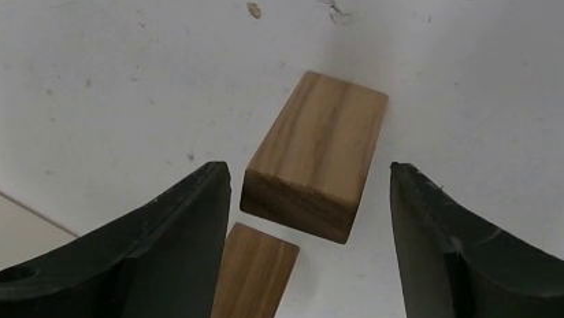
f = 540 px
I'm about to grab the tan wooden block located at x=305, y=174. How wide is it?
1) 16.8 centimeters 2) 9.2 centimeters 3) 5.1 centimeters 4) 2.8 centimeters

4)

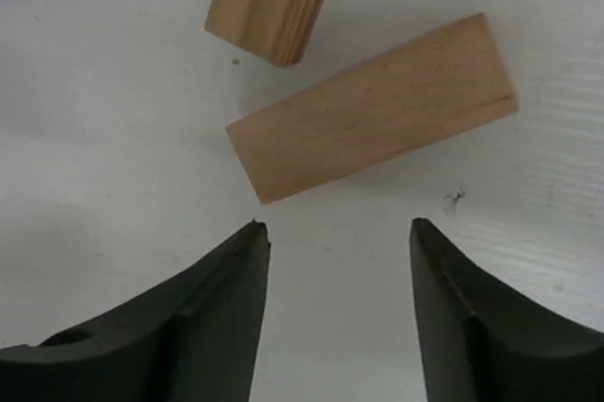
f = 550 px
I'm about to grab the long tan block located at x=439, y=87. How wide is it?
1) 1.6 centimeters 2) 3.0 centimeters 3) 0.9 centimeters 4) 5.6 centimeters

2)

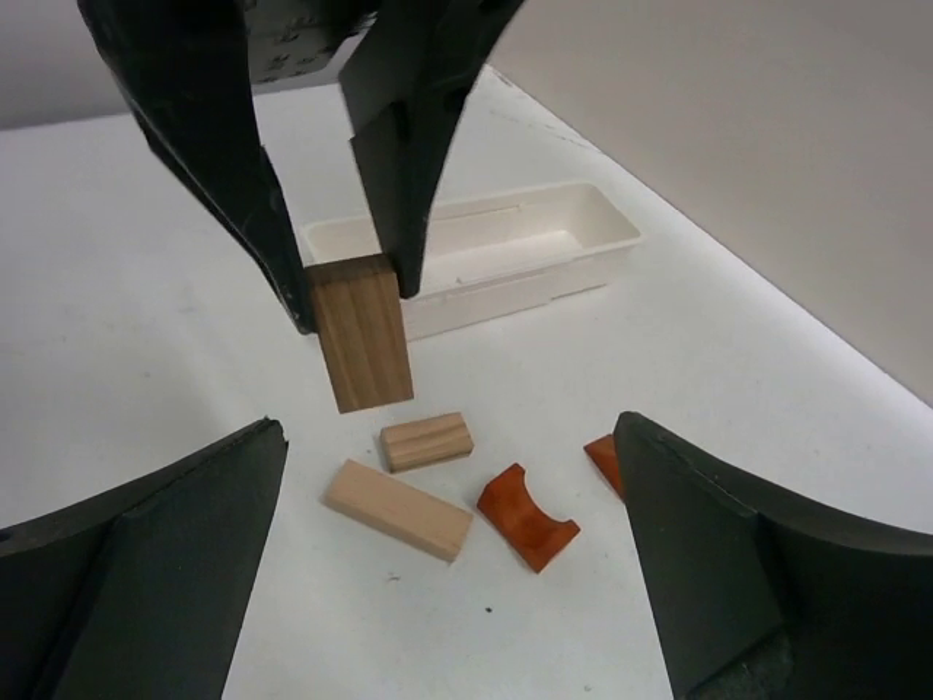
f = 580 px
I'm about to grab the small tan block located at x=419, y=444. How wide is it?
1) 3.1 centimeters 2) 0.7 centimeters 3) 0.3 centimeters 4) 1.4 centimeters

1)

